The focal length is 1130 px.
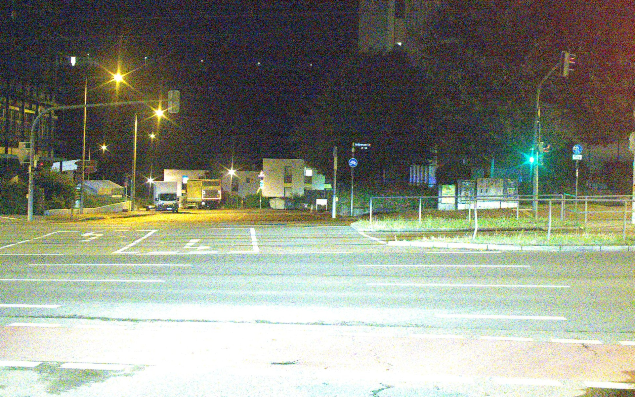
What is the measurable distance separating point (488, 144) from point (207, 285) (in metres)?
36.3

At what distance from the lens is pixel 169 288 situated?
635 inches

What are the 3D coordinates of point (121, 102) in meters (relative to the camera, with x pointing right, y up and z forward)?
(-8.92, 4.23, 52.24)

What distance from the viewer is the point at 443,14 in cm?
6303

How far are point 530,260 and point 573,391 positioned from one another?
12.6 m

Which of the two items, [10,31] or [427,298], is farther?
[10,31]

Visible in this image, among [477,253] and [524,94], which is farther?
[524,94]

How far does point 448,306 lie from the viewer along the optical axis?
14.4m

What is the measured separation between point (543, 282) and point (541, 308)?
3.17m

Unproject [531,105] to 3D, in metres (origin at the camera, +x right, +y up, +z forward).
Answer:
(9.89, 4.07, 51.81)

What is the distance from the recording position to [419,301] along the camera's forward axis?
14865 mm

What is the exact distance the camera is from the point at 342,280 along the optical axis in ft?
57.6

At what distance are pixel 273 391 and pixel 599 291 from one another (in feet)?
29.5

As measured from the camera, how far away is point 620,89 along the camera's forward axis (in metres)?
53.6

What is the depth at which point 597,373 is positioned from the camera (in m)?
9.72

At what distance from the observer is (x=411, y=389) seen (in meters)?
8.67

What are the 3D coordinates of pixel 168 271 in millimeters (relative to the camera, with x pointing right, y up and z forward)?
(-2486, -1288, 19123)

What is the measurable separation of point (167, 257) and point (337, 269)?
4473 millimetres

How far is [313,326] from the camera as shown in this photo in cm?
1249

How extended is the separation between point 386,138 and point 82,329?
46.7 metres

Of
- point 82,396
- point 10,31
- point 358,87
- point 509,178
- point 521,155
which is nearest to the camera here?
point 82,396

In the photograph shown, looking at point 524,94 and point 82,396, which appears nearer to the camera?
point 82,396

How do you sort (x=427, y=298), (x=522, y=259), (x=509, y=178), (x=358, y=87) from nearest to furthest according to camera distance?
(x=427, y=298), (x=522, y=259), (x=358, y=87), (x=509, y=178)
